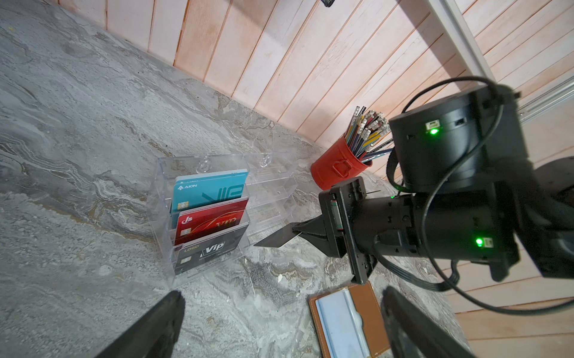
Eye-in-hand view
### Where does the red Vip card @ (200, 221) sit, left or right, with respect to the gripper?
Left.

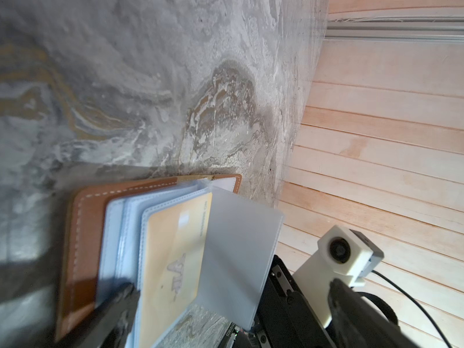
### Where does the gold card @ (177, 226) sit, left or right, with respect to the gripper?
Left.

